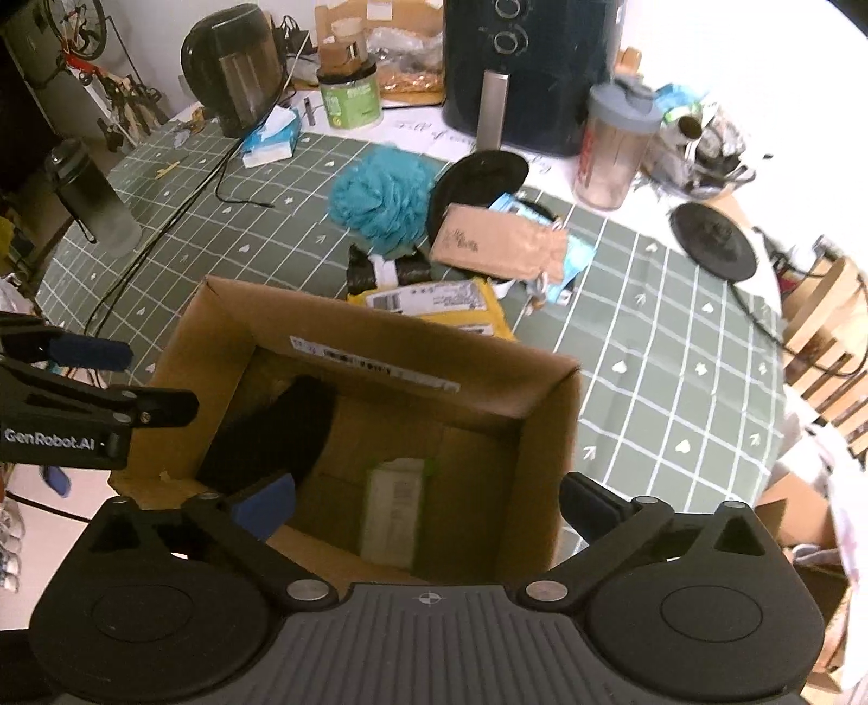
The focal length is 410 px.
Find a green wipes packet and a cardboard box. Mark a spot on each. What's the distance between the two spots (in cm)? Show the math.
Green wipes packet: at (394, 510), depth ≈ 32.2 cm
Cardboard box: at (380, 347), depth ≈ 26.1 cm
Offset across the image ≈ 12.8 cm
Depth offset = 32.2 - 26.1 = 6.1 cm
Straight-line distance = sqrt(offset across the image^2 + depth offset^2) = sqrt(12.8^2 + 6.1^2) = 14.2 cm
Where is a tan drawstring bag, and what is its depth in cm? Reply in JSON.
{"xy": [499, 244], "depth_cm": 36.6}
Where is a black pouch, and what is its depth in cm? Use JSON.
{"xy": [478, 179], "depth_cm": 40.2}
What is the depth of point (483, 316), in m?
0.38
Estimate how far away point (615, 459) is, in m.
0.35
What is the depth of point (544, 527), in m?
0.19
